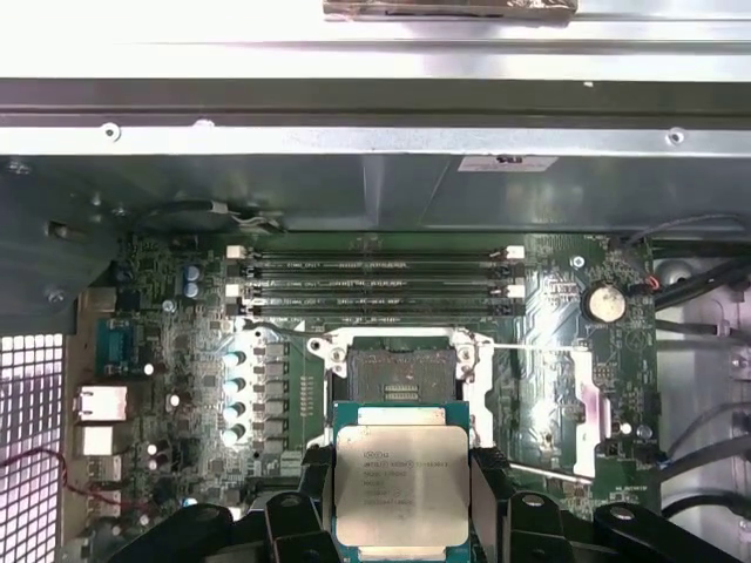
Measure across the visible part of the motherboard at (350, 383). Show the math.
Physical size ~ 30.5 cm
Edge pixels: (80, 400), (654, 365)
Apparent size = sqrt((654 - 80)**2 + (400 - 365)**2) = 575 px
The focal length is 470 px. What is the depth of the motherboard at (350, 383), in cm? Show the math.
Distance = focal length * physical size / apparent size = 470 * 30.5 / 575 = 24.9 cm
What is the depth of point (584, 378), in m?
0.211
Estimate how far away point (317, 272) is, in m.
0.260
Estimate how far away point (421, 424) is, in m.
0.150
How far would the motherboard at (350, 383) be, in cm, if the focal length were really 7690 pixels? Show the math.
Distance = focal length * physical size / apparent size = 7690 * 30.5 / 575 = 407.9 cm
